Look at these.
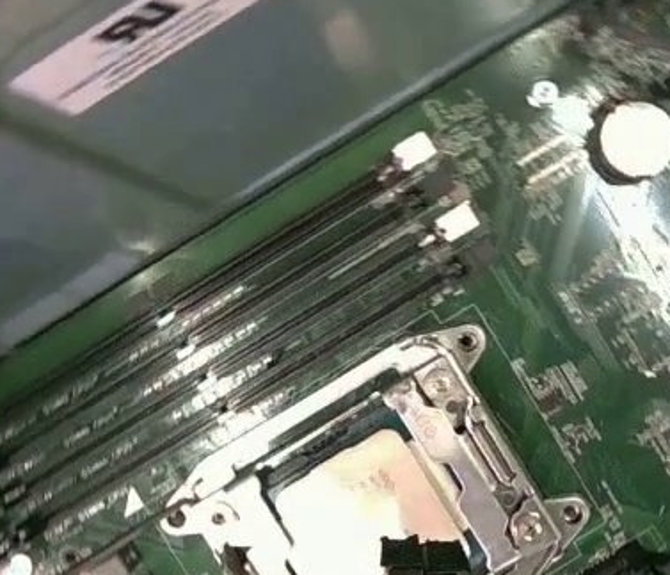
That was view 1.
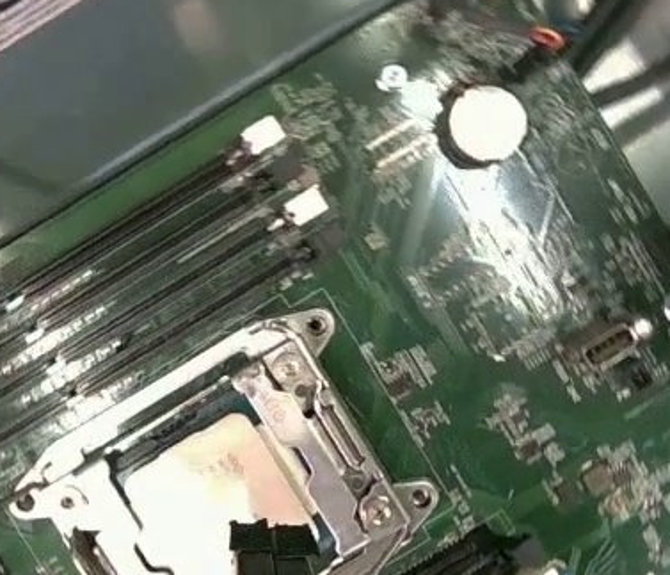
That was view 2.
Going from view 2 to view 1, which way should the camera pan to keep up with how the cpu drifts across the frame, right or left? Right
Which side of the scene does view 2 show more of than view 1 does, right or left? Right
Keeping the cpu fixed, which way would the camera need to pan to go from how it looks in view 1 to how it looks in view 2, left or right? Right
